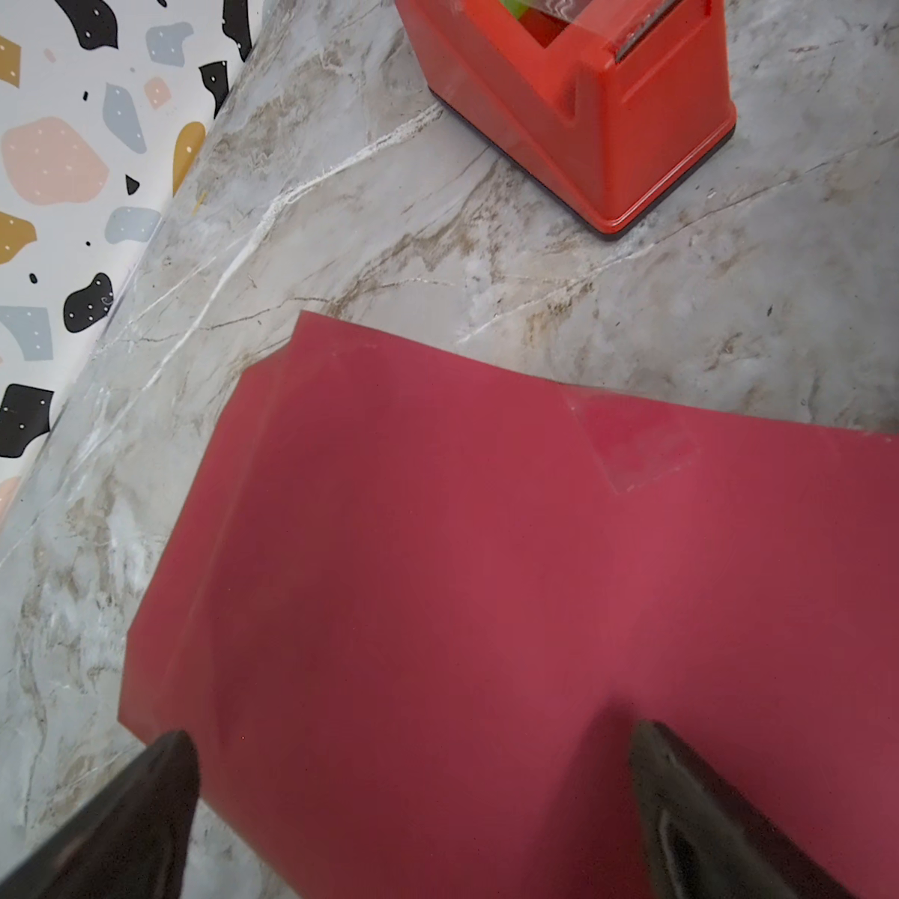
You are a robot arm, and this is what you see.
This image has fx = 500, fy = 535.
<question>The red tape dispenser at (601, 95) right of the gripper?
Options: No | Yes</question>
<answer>Yes</answer>
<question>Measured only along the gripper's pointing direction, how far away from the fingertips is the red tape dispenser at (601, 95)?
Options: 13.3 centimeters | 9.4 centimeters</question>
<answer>13.3 centimeters</answer>
